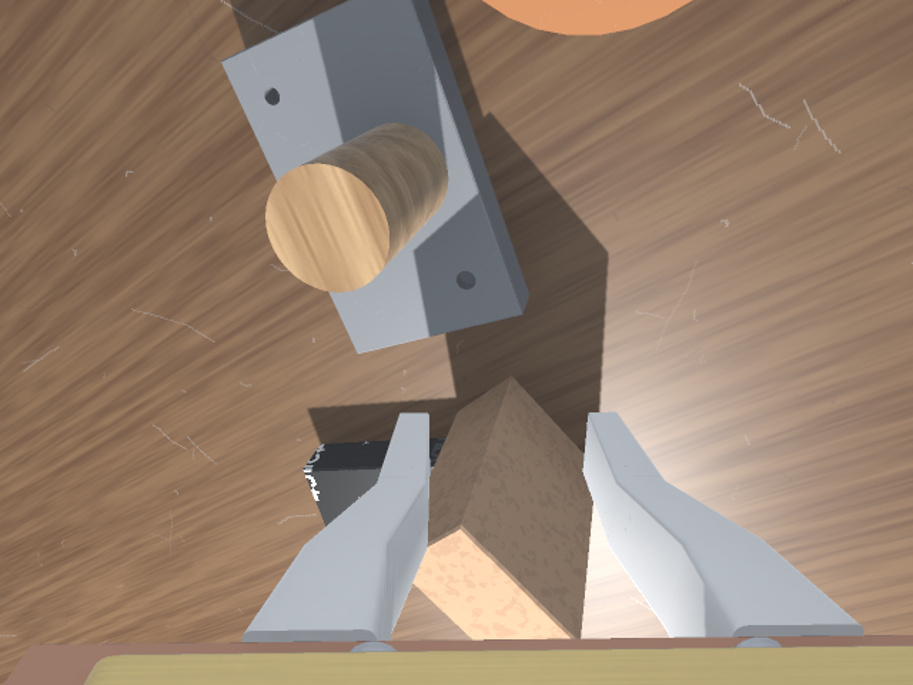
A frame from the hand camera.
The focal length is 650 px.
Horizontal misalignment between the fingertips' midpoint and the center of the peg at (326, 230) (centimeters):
6
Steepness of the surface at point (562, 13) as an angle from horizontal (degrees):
0
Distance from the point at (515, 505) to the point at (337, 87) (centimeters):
14
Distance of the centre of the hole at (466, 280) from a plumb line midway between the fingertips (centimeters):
4
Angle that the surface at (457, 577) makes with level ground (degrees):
0
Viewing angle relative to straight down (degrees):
31
